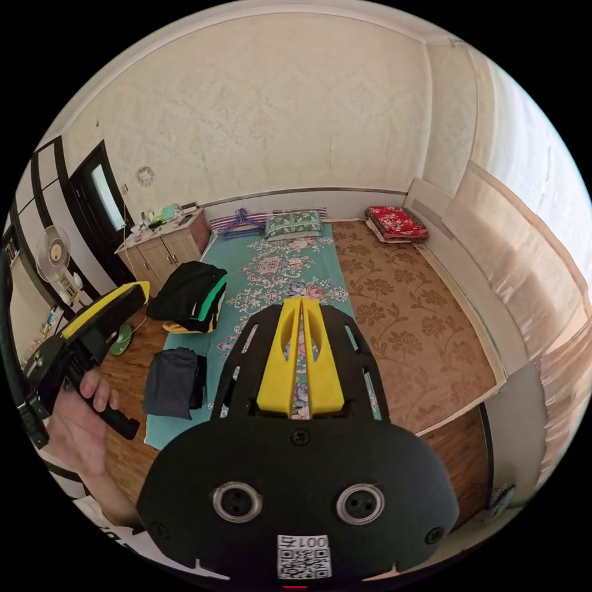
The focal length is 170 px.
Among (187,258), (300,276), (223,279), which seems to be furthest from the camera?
(187,258)

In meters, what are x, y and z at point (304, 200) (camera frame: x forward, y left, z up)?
(2.038, -0.084, 1.327)

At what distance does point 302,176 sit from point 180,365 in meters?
2.255

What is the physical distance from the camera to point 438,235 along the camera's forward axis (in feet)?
5.124

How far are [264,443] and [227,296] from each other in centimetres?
148.6

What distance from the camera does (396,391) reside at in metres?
0.838

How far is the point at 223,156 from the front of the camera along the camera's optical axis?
148.6 centimetres

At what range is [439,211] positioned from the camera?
1.464 m

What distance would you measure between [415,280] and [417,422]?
1.222 metres

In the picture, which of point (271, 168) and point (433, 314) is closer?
point (433, 314)

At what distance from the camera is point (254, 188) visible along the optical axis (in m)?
1.865

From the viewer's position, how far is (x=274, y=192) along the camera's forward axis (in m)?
1.930

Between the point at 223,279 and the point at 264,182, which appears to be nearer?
the point at 223,279

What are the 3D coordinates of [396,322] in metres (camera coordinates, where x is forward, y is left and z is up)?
(1.146, -0.720, -0.152)

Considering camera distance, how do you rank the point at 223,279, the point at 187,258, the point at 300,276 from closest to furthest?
the point at 223,279, the point at 300,276, the point at 187,258

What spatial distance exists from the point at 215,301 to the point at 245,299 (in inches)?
13.09

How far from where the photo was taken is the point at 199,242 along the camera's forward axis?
189.6cm

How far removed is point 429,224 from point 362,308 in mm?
1587

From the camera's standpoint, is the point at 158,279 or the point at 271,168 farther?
the point at 158,279

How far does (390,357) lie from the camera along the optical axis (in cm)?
98.3

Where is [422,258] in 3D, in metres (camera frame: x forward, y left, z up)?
(1.622, -1.409, 0.488)

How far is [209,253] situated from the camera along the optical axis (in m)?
1.889

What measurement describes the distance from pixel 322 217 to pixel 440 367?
2.157 m
